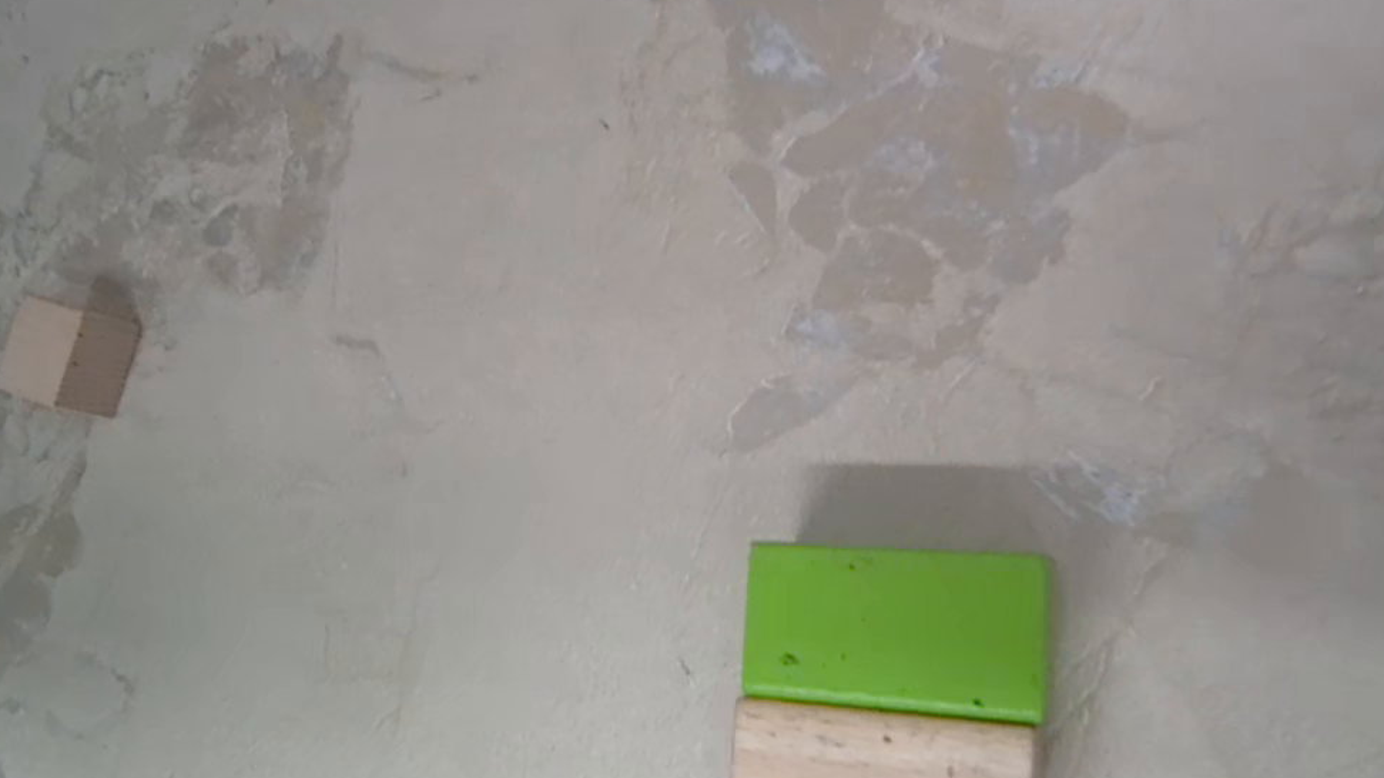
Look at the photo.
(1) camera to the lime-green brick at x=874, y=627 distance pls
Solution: 19.1 cm
